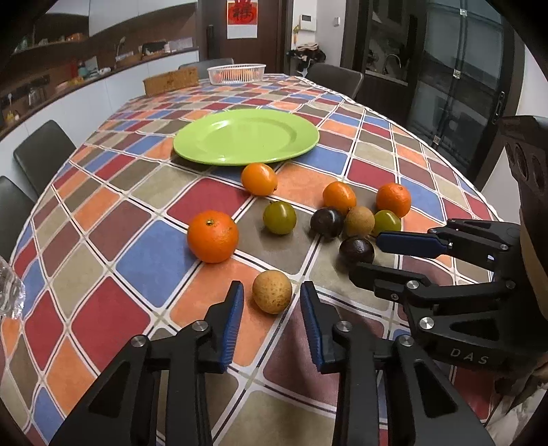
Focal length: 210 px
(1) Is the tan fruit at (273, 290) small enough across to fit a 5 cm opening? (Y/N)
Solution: Y
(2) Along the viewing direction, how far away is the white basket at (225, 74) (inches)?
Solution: 27.0 in
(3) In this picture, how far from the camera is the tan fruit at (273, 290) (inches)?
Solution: 4.9 in
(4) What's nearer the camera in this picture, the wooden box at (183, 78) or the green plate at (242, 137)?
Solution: the green plate
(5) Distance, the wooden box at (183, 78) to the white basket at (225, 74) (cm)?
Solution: 20.1 cm
